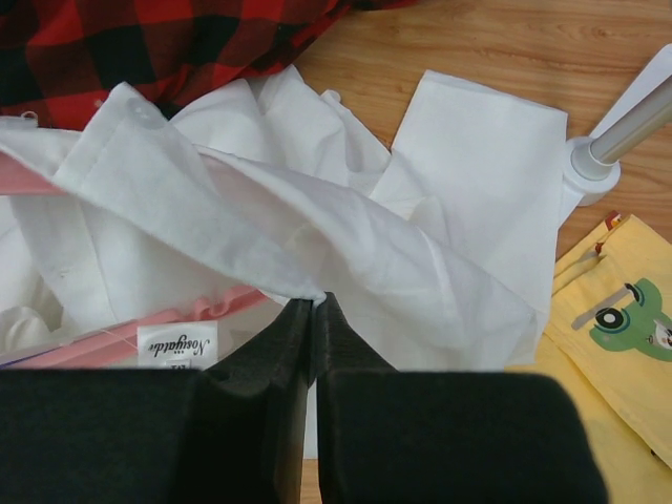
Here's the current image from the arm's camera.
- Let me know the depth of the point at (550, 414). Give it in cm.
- Estimated at 3.2 centimeters.
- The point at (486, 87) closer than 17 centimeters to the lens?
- No
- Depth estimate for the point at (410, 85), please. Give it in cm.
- 40.6 centimeters, roughly.
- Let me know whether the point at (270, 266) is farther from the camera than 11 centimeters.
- Yes
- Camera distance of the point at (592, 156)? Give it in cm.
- 33.7 centimeters or so.
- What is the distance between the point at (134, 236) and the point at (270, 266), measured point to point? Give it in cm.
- Looks like 7.6 centimeters.
